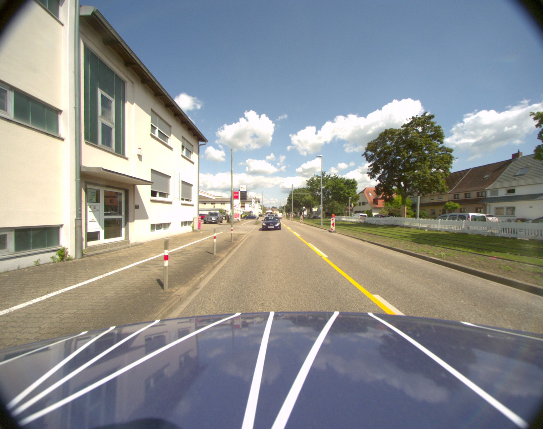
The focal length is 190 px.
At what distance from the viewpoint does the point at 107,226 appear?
8.17 meters

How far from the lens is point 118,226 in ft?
26.7

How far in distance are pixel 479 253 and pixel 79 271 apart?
14.2 metres

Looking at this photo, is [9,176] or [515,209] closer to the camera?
[9,176]

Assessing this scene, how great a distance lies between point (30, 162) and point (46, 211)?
4.11 feet

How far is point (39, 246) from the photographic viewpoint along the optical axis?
4.93 meters

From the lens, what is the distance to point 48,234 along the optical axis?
5.15 meters

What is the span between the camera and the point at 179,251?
7875 mm

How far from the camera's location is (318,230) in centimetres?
1906

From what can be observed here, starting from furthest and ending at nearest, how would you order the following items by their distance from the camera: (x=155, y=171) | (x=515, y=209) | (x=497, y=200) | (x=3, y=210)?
(x=497, y=200) > (x=515, y=209) > (x=155, y=171) > (x=3, y=210)

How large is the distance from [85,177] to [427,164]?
2618cm

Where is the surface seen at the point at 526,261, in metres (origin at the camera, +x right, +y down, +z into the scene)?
(8.96, 1.59, 6.73)

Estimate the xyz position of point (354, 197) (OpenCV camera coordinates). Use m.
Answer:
(17.22, -4.01, 40.00)

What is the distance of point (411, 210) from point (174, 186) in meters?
44.2

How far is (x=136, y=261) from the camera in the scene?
610 centimetres

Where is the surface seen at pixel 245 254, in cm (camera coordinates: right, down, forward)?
(-112, 157, 798)

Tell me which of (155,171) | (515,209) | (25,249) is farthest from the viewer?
(515,209)

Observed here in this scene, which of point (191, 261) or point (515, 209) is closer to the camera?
point (191, 261)

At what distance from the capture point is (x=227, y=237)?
1243 centimetres

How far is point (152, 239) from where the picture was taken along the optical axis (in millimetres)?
9539

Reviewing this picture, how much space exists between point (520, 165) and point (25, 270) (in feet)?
161

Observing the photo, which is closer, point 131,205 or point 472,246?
point 131,205

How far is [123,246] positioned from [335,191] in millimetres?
37200
